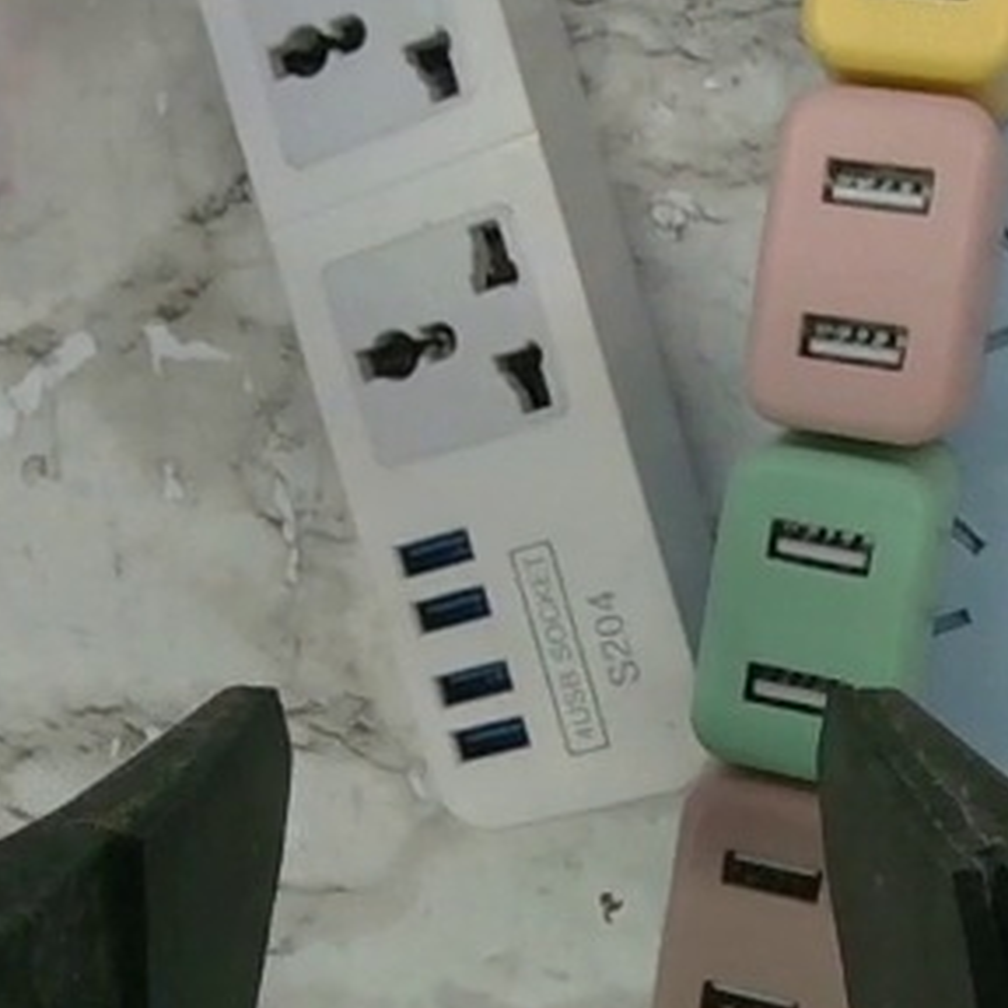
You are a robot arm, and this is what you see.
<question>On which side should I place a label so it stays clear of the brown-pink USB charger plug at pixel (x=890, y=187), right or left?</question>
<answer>left</answer>
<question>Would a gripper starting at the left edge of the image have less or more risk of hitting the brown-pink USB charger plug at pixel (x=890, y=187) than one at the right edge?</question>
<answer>less</answer>
